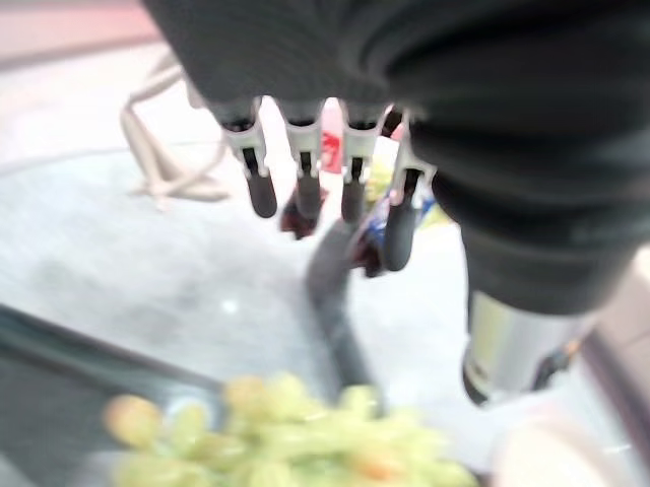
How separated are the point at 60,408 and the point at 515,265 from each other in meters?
0.262

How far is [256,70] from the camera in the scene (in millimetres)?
74

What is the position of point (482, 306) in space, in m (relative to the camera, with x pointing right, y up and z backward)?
(0.040, -0.012, -0.085)

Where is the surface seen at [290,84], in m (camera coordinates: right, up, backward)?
(-0.010, 0.044, -0.080)

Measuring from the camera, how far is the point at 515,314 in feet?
0.248

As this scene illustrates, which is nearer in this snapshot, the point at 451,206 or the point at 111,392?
the point at 451,206

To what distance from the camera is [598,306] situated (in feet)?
0.234

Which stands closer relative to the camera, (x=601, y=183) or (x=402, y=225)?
(x=601, y=183)

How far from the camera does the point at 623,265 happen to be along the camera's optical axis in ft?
0.198

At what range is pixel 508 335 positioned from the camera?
3.37 inches

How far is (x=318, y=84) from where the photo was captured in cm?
8.0

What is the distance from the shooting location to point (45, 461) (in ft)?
0.581

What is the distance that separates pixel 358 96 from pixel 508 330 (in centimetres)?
7.3

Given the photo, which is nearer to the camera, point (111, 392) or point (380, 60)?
point (380, 60)

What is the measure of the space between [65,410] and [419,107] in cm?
25.9

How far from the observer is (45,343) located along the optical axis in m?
0.228

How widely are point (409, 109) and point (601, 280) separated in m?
0.051
